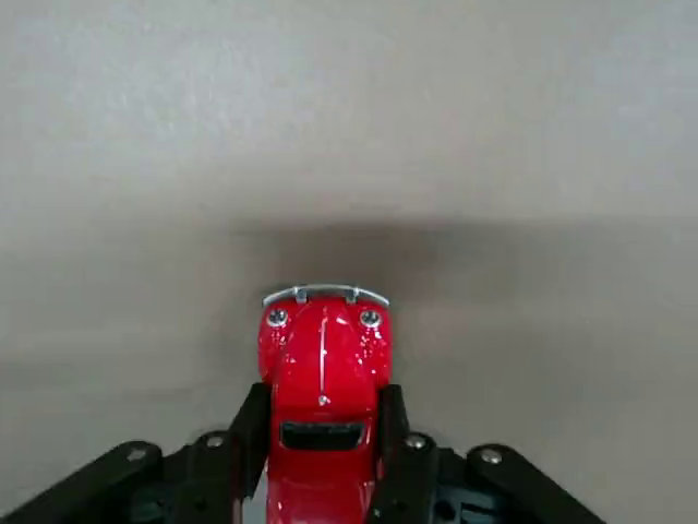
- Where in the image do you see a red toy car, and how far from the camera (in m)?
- [324, 377], 0.13m
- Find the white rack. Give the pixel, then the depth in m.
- Not in the image.
